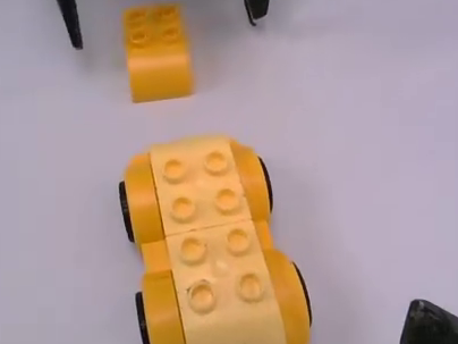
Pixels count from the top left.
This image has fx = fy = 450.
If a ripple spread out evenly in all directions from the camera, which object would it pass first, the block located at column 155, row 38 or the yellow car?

the yellow car

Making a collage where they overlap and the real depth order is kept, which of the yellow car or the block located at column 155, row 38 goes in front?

the yellow car

